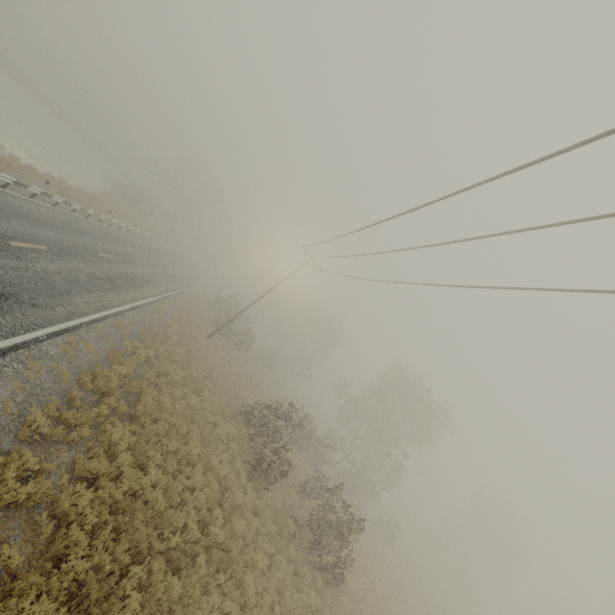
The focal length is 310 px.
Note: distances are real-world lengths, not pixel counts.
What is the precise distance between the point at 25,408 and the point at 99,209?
2434 cm

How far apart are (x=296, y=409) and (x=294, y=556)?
7204mm

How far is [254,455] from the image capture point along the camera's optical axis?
15656 millimetres

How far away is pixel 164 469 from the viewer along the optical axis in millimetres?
10203

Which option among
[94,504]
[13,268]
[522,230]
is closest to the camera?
[522,230]

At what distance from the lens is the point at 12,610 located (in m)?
4.77

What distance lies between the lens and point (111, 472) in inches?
322

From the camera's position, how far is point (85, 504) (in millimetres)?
6465

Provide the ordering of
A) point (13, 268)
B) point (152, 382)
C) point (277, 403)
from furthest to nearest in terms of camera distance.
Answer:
point (277, 403) → point (152, 382) → point (13, 268)

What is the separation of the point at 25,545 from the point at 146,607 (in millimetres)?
2689

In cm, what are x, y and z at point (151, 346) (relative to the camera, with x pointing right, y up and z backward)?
(-785, -196, -1545)

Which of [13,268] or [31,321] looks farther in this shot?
[13,268]

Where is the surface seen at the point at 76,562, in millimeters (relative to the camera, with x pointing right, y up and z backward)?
(-4260, -4703, -5668)

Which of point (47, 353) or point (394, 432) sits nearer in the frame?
point (47, 353)

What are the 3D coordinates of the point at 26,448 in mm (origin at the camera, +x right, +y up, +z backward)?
(-6159, -3085, -6738)

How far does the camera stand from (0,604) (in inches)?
177

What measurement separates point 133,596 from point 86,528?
162cm

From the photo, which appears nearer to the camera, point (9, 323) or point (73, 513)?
point (73, 513)

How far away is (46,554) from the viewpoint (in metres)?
5.78
